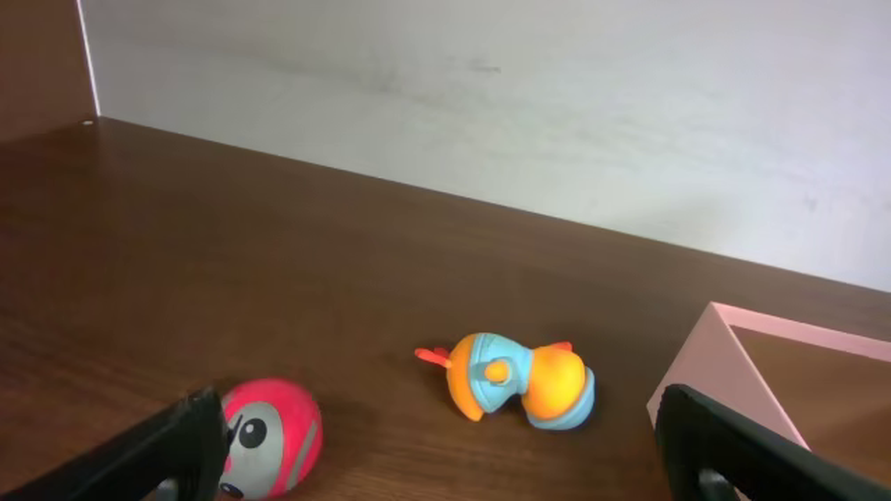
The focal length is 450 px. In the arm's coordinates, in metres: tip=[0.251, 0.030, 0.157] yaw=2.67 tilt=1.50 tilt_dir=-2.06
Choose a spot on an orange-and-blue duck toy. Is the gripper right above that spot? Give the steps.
Orange-and-blue duck toy: pixel (496, 369)
Going straight down, the gripper lands: below the picture
Offset right in the picture ≈ 0.056 m
Offset up in the picture ≈ 0.142 m
Picture right, in the arm's axes = (cos(yaw), sin(yaw)) = (cos(2.67), sin(2.67)) = (-0.891, 0.454)
Picture up, in the arm's axes = (-sin(yaw), cos(yaw)) = (-0.454, -0.891)
Move = offset right * picture right + offset up * picture up = 0.056 * (-0.891, 0.454) + 0.142 * (-0.454, -0.891) = (-0.114, -0.101) m
Goal = tip + move = (0.251, 0.030) + (-0.114, -0.101) = (0.137, -0.071) m
Length of the move = sqrt((-0.114)^2 + (-0.101)^2) = 0.152 m
Lined up (within 0.02 m)? 0.152 >= 0.02, so no
